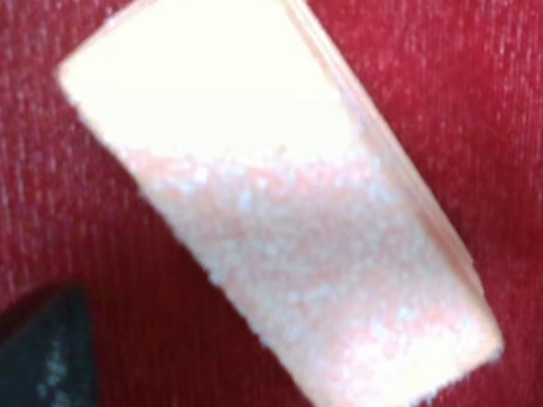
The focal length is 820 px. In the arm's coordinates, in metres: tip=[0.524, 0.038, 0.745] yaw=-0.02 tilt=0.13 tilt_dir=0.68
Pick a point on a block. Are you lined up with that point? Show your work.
Block: pixel (215, 87)
Going straight down, the gripper lands at: (410, 336)
Error right in the image ≈ -0.025 m
Error up in the image ≈ 0.041 m
Image right, in the arm's axes = (cos(yaw), sin(yaw)) = (cos(-0.02), sin(-0.02)) = (1.000, -0.020)
Image up, in the arm's axes = (-sin(yaw), cos(yaw)) = (0.020, 1.000)
Move = error right × image right + error up × image up = -0.025 × (1.000, -0.020) + 0.041 × (0.020, 1.000) = (-0.024, 0.042) m
Goal = tip + move = (0.524, 0.038) + (-0.024, 0.042) = (0.500, 0.080) m
Length of the move = √((-0.024)² + 0.042²) = 0.048 m
Lined up (within 0.02 m)? 0.048 ≥ 0.02, so no
